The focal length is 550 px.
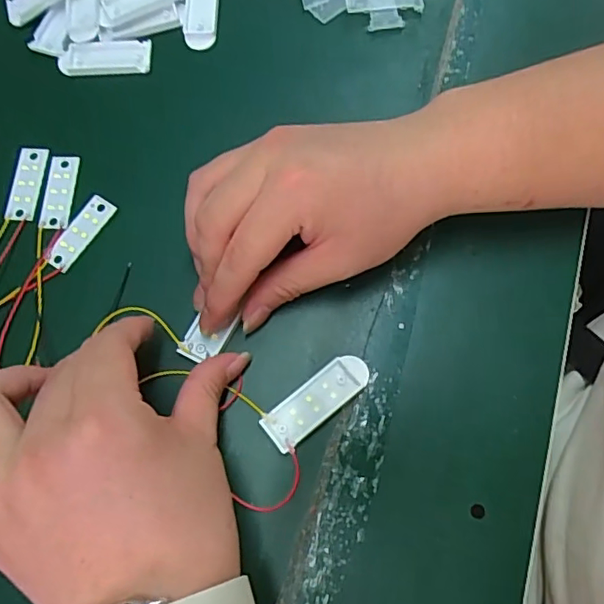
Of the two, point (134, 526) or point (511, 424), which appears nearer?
point (134, 526)

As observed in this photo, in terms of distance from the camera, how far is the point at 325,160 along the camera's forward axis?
23.8cm

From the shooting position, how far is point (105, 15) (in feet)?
1.13

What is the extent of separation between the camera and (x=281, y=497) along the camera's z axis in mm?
258

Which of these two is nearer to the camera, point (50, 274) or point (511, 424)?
point (511, 424)

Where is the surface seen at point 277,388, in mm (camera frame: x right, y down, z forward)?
(-12, 43, 275)

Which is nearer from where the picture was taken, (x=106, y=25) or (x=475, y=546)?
(x=475, y=546)

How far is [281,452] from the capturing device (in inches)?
10.27

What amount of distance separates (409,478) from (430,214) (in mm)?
126

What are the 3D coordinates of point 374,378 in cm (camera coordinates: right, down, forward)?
(3.6, 3.8, 27.5)

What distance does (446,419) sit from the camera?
0.880 ft

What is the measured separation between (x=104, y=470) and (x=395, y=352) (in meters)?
0.15

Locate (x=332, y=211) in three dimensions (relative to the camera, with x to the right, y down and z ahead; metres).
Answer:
(0.013, -0.040, 0.241)

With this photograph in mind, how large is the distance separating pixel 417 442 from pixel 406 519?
0.04 metres

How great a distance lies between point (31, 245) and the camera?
12.04 inches

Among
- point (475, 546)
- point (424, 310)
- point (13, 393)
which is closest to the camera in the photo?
point (13, 393)

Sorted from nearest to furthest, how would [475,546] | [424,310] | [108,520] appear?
[108,520]
[475,546]
[424,310]

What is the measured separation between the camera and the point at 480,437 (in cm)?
26.5

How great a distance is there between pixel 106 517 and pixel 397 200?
0.571 feet

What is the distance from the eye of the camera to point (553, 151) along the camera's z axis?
25.1 cm

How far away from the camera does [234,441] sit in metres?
0.27

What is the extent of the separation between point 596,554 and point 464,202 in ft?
0.54

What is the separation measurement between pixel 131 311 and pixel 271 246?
8.6cm
